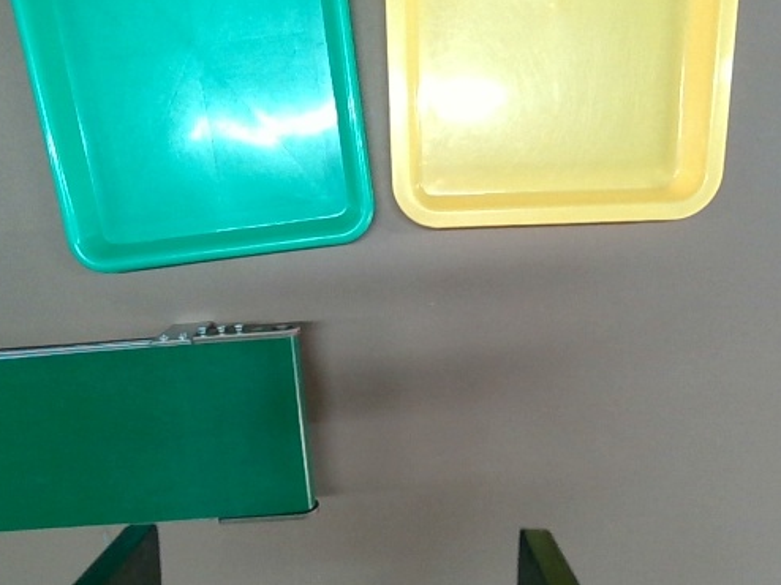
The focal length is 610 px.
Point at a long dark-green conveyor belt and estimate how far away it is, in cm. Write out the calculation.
Pixel: (81, 432)
Edge pixels: (85, 344), (96, 524)
Span in the image = sqrt((96 - 85)^2 + (524 - 344)^2) = 180 px
True span: about 15.1 cm
Distance from the camera = focal length * true span / span in the image = 610 * 15.1 / 180 = 51.2 cm
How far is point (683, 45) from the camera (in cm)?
48.5
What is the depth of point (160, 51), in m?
0.488
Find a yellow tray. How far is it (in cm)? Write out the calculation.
Pixel: (555, 83)
Edge pixels: (389, 84), (731, 84)
Span in the image = 731 - 389 = 342 px
True span: about 26.6 cm
Distance from the camera = focal length * true span / span in the image = 610 * 26.6 / 342 = 47.4 cm
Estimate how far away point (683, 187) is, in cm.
49.9
